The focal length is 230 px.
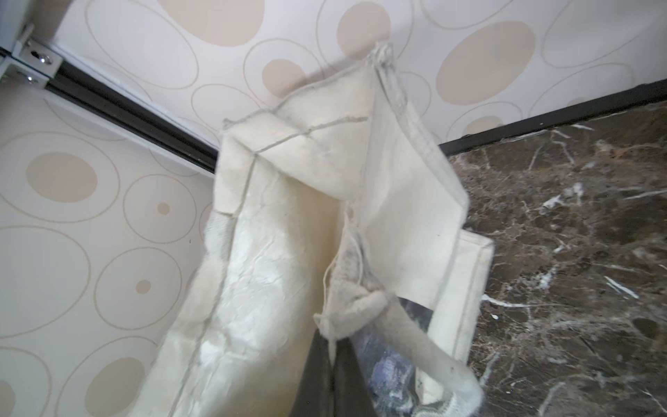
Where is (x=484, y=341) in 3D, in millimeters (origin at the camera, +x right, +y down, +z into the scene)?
(189, 152, 286)

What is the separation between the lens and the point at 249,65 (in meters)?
0.29

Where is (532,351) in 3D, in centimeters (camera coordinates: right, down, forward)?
(22.8, 14.9, 26.2)

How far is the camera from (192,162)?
1.358 feet

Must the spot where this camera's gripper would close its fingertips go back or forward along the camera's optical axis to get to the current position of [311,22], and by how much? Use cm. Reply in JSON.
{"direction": "forward", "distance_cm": 14.9}

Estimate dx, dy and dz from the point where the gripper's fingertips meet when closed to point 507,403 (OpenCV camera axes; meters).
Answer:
(0.199, 0.151, 0.165)

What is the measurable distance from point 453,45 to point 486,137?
16.0cm

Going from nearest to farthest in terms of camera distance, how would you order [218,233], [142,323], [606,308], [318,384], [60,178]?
[318,384] < [218,233] < [606,308] < [60,178] < [142,323]

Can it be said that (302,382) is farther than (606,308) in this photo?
No

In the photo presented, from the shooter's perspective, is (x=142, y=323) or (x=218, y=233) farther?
(x=142, y=323)

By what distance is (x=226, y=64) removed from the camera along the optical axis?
0.29 meters

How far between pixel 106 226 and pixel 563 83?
62.5 centimetres

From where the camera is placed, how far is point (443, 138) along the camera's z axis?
1.305 feet

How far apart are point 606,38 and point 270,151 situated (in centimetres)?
37.9

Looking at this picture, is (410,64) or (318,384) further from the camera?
(410,64)

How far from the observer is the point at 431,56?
27.6cm

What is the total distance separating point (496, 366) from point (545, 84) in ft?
1.11

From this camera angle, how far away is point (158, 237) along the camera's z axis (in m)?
0.36

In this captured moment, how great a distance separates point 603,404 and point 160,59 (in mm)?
587

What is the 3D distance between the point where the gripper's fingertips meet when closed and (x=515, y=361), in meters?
0.30

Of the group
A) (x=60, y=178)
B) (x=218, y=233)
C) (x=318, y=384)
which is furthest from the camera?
(x=60, y=178)

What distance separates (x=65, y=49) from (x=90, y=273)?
249 millimetres

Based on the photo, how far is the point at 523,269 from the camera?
287mm

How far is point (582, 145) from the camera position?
0.29m

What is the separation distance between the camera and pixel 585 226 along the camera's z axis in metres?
0.27

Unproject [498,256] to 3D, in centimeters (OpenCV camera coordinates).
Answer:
(21.9, 5.8, 30.3)

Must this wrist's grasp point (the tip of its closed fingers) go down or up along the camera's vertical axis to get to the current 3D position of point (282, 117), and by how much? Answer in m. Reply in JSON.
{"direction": "up", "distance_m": 0.105}
